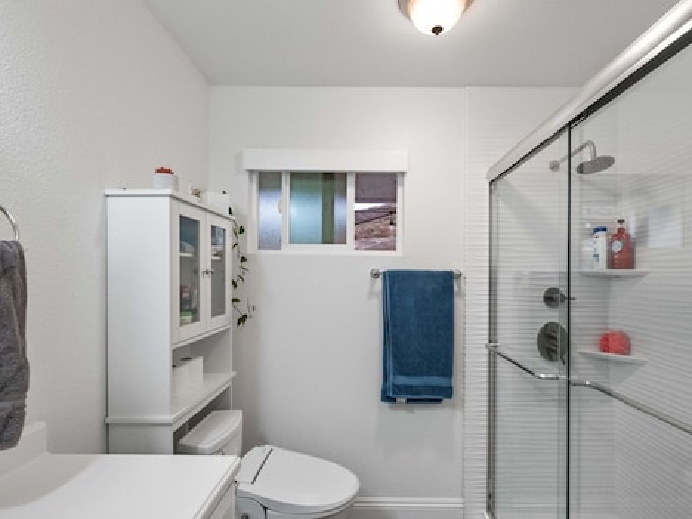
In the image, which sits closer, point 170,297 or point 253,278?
point 170,297

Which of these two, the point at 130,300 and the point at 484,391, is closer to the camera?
the point at 130,300

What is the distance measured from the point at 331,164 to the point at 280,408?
1.28 m

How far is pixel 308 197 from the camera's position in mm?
2062

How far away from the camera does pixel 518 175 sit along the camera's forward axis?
5.20ft

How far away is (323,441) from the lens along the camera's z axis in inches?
74.1

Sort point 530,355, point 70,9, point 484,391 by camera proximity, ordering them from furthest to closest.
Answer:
point 484,391
point 530,355
point 70,9

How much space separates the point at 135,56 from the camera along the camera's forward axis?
57.2 inches

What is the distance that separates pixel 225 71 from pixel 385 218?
1044mm

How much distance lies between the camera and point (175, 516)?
703mm

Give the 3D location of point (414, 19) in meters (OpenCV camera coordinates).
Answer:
(0.26, -0.85, 1.35)

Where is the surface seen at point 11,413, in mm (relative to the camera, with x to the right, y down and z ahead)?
(-630, 297, 773)

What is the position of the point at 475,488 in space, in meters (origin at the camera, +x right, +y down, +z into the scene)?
(0.67, 1.18, 1.77)

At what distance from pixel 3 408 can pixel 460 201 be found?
5.89 feet

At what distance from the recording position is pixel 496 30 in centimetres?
148

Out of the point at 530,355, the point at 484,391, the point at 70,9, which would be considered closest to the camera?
the point at 70,9

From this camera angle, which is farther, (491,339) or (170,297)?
(491,339)

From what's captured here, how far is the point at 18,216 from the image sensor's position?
1.00 metres

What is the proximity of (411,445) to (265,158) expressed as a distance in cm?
165

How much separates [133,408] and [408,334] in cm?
114

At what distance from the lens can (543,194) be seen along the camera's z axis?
1385 millimetres

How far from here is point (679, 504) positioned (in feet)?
2.66

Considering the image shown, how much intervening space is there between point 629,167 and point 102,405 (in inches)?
67.6
